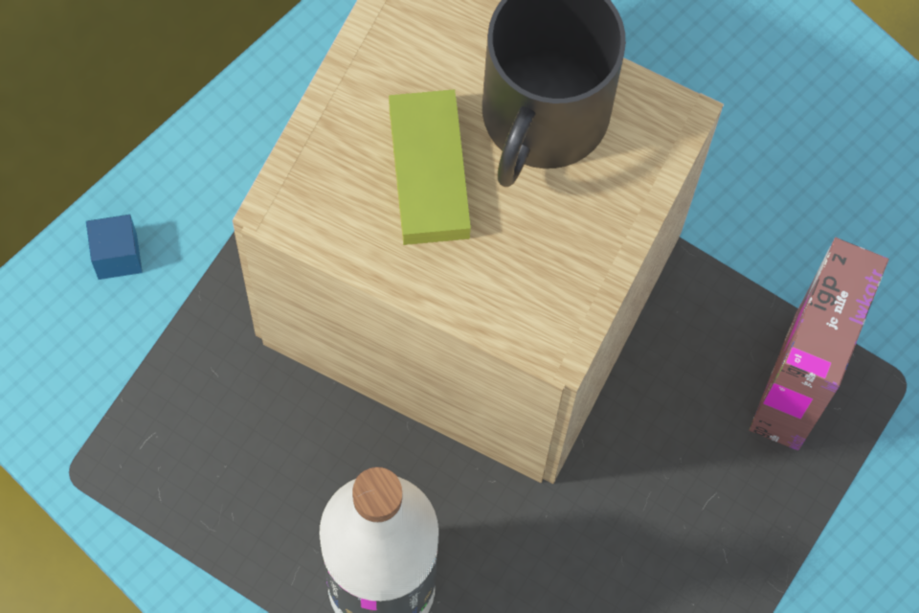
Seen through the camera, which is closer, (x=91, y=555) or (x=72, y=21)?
(x=91, y=555)

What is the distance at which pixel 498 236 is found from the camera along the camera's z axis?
157.6cm

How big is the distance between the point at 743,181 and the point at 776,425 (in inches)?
8.00

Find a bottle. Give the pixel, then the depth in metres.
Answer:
(379,546), 1.542 metres

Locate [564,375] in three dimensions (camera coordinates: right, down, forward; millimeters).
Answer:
(65, 43, 1549)

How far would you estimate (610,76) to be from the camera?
1488 mm

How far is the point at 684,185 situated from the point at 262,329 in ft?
1.124

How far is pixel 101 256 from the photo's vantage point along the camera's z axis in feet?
5.870

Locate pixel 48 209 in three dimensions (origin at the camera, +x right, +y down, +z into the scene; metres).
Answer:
(-0.401, -0.095, 2.426)

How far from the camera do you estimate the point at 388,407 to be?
1.807m

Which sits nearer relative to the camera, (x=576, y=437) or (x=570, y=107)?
(x=570, y=107)

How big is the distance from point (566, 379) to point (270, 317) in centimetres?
27.6

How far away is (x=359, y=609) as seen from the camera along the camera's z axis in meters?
1.659

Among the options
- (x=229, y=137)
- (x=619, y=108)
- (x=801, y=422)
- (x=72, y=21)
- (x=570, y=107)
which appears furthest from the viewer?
(x=72, y=21)

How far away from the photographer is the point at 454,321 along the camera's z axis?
1.559 metres

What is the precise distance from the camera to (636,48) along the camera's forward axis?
74.60 inches

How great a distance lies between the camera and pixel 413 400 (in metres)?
1.756

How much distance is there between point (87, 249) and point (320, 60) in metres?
0.228
